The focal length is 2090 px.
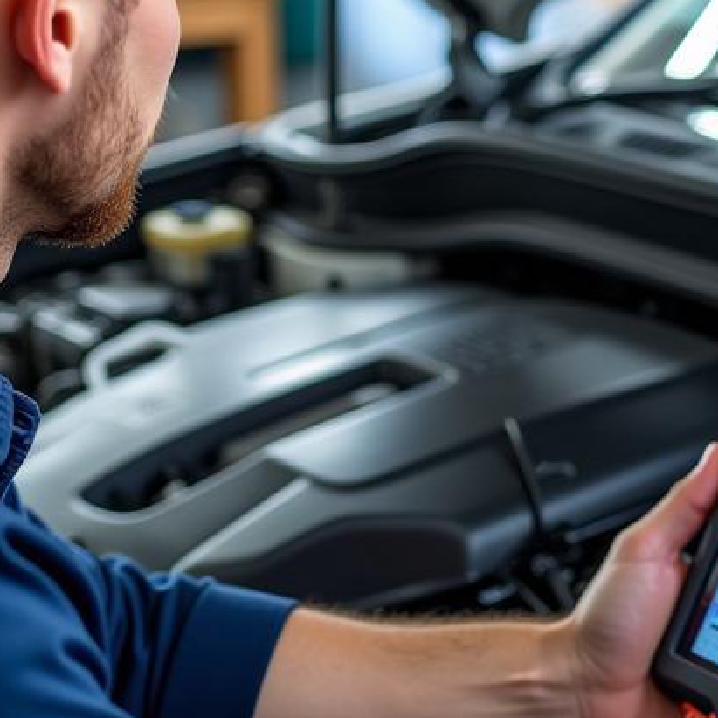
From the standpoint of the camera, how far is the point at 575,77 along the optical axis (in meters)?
2.77

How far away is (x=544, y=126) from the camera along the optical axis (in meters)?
2.48

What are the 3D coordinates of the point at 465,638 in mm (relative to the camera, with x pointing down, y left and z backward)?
(204, -78, -1533)

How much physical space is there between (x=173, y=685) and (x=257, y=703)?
60mm

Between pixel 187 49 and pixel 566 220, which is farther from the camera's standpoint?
pixel 187 49

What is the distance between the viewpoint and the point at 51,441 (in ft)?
6.84

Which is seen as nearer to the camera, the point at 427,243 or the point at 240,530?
the point at 240,530

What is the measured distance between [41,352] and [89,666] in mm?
1400

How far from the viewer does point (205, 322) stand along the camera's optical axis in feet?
8.07

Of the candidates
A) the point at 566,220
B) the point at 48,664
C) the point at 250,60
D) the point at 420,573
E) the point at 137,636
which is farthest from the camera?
the point at 250,60

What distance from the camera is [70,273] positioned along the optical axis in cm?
269

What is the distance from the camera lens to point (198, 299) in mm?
2555

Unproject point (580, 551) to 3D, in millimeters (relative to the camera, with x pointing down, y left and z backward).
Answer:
(169, -196, -1841)

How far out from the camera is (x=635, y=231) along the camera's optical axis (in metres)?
2.17

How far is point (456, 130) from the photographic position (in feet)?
7.91

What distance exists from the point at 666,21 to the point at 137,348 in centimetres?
92

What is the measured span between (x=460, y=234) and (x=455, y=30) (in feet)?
1.13

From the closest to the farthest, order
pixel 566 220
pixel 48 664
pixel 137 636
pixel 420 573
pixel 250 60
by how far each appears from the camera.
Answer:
pixel 48 664
pixel 137 636
pixel 420 573
pixel 566 220
pixel 250 60

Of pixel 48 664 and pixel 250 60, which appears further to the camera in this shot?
pixel 250 60

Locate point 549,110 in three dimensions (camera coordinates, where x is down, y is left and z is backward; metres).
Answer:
(-0.30, -0.23, -2.51)

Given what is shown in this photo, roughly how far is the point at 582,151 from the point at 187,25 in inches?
200

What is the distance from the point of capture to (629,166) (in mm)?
2151

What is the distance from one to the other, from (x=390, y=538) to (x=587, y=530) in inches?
6.9
